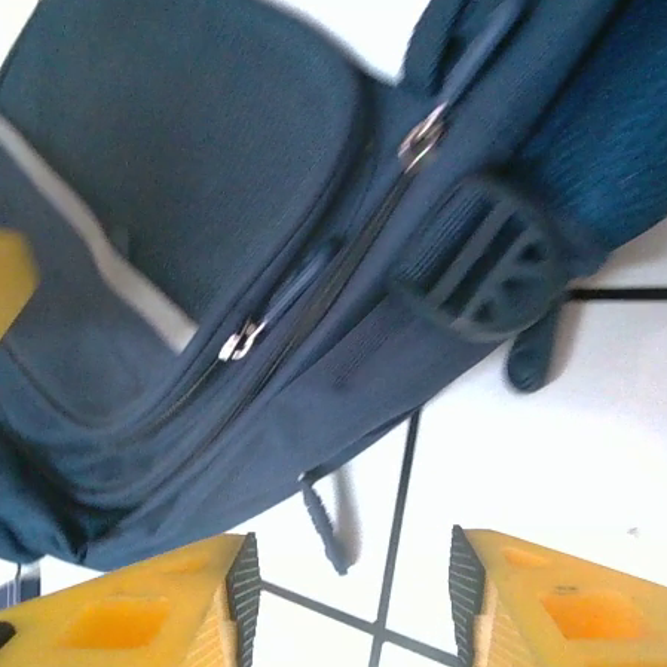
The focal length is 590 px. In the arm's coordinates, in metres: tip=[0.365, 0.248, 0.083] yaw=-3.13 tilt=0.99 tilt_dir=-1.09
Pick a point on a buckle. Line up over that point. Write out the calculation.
Buckle: pixel (483, 266)
Where the gripper would land: (514, 565)
Offset right in the image ≈ 0.017 m (measured parallel to the ground, though from here the point appears left of the landing spot)
Offset up in the image ≈ 0.061 m
Image right, in the arm's axes = (cos(yaw), sin(yaw)) = (cos(-3.13), sin(-3.13)) = (-1.000, -0.012)
Image up, in the arm's axes = (-sin(yaw), cos(yaw)) = (0.012, -1.000)
Move = offset right * image right + offset up * image up = 0.017 * (-1.000, -0.012) + 0.061 * (0.012, -1.000) = (-0.016, -0.061) m
Target = tip + move = (0.365, 0.248) + (-0.016, -0.061) = (0.349, 0.187) m
Length of the move = sqrt((-0.016)^2 + (-0.061)^2) = 0.063 m
Lined up to begin with (within 0.02 m)? 0.063 >= 0.02, so no
